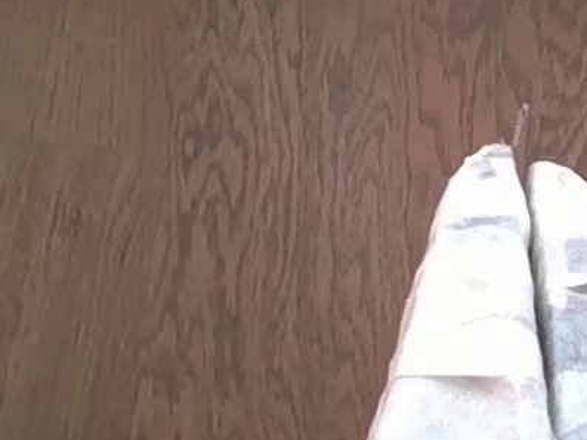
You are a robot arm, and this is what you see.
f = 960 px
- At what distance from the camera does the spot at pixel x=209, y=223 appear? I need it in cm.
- It's about 69.4 centimeters away.
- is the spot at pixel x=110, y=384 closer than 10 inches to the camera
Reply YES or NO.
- NO
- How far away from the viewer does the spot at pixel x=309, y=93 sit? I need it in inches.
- That's 27.9 inches.
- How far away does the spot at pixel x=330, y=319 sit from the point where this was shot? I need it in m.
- 0.667 meters or so.
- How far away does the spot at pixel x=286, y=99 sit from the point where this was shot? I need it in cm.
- Roughly 70.9 centimeters.
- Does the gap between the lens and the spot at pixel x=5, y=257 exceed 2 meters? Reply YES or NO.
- NO
